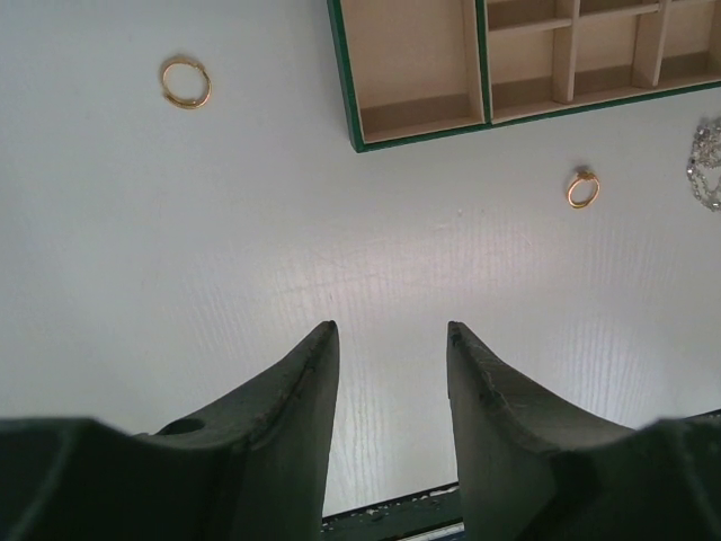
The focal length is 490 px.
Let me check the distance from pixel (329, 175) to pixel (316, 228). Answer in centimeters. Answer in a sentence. The segment joining pixel (329, 175) and pixel (316, 228) has a length of 3.1 centimeters.
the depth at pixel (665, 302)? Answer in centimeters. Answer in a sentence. Measured from the camera, pixel (665, 302) is 34.3 centimeters away.
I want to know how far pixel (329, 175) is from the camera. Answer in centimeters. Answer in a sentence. The camera is separated from pixel (329, 175) by 26.2 centimeters.
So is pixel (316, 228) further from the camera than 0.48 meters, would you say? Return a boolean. false
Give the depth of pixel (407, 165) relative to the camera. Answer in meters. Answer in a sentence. Relative to the camera, pixel (407, 165) sits at a depth of 0.266 meters.
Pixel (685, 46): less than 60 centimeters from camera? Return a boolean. true
